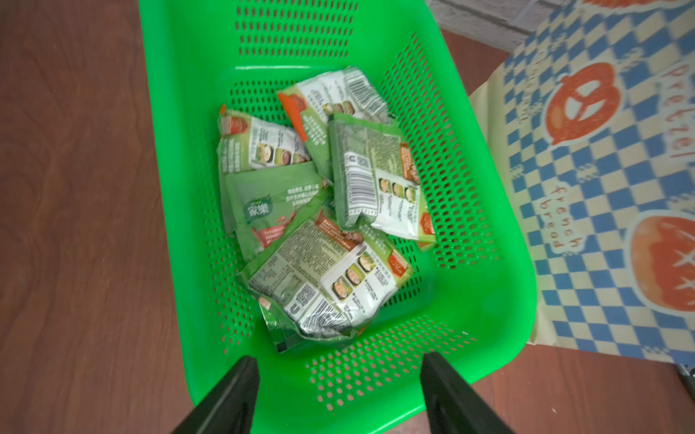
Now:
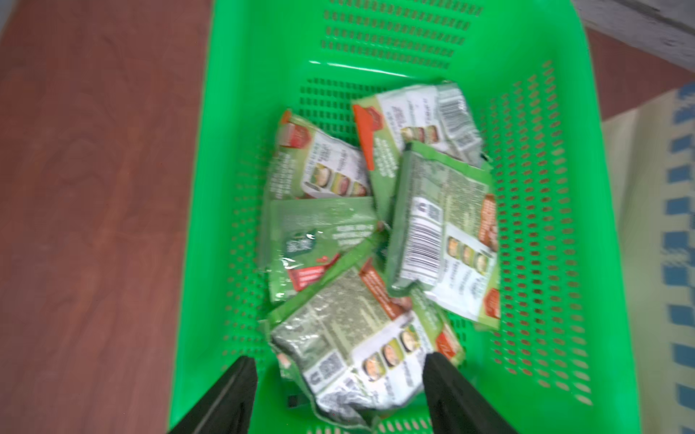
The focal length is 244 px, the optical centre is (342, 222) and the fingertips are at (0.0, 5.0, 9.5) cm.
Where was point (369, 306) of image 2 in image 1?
[327, 244]
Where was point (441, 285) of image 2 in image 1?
[382, 215]
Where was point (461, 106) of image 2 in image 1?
[365, 83]
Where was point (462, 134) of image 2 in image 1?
[371, 103]
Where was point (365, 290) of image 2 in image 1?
[322, 234]
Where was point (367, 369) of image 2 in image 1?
[337, 290]
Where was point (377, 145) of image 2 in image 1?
[306, 122]
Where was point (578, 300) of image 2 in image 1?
[480, 205]
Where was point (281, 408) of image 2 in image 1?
[275, 355]
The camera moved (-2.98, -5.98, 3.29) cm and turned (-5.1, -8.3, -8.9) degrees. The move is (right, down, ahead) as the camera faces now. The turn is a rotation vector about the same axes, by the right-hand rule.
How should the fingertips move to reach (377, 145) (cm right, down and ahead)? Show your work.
In image 1: (306, 122)
Lens distortion: small
Corrected for the turn = (306, 122) rotated by (5.1, 8.3, 8.9) degrees = (359, 95)
Parallax in y = 95 - 145 = -50 px
Pixels from centre = 95 - 222 = -127 px
Depth = (focal length * move down - pixels from centre * move ahead) / parallax = (244 * (-5.98) - (-127) * 3.29) / (-50) = (-1459.12 - (-417.83)) / (-50) = -1041.29 / (-50) = 20.8 cm
Right of the camera ~ 3.0 cm
Down from the camera ~ -6.1 cm
Offset = (right, down, depth) - fingertips = (3.0, -6.1, 20.8) - (0.0, 5.0, 9.5) = (3.0, -11.1, 11.3) cm
Would closing now pinch that exact spot? no
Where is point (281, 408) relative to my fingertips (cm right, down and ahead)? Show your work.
In image 1: (275, 355)
Lens distortion: small
Corrected for the turn = (275, 355) rotated by (5.1, 8.3, 8.9) degrees = (297, 316)
Parallax in y = 316 - 408 = -92 px
Pixels from centre = 316 - 222 = 94 px
Depth = (focal length * move down - pixels from centre * move ahead) / parallax = (244 * (-5.98) - 94 * 3.29) / (-92) = (-1459.12 - 309.26) / (-92) = -1768.38 / (-92) = 19.2 cm
Right of the camera ~ -4.8 cm
Down from the camera ~ 13.8 cm
Offset = (right, down, depth) - fingertips = (-4.8, 13.8, 19.2) - (0.0, 5.0, 9.5) = (-4.8, 8.8, 9.7) cm
Would closing now pinch that exact spot? no
